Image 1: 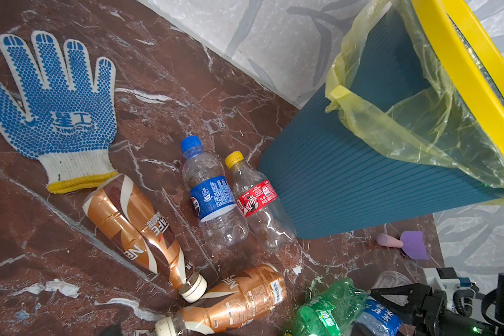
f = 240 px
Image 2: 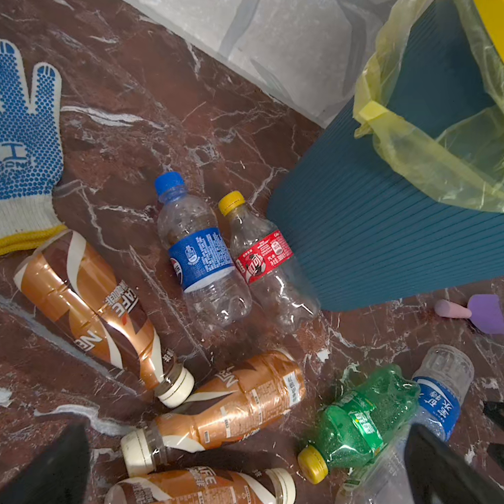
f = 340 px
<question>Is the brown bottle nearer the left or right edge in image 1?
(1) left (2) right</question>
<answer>(1) left</answer>
